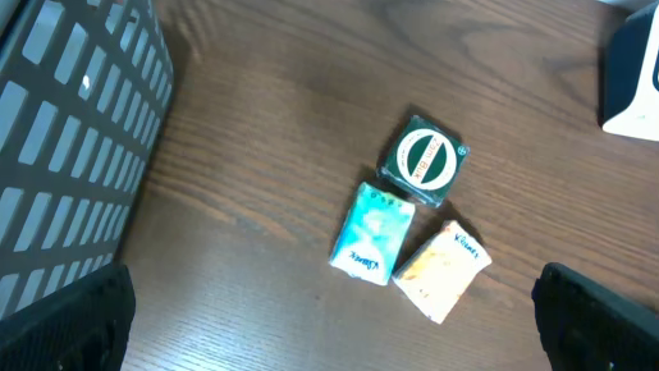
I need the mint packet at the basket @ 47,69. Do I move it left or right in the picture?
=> left
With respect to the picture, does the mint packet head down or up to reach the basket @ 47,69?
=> up
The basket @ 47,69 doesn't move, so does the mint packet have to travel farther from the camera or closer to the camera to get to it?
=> closer
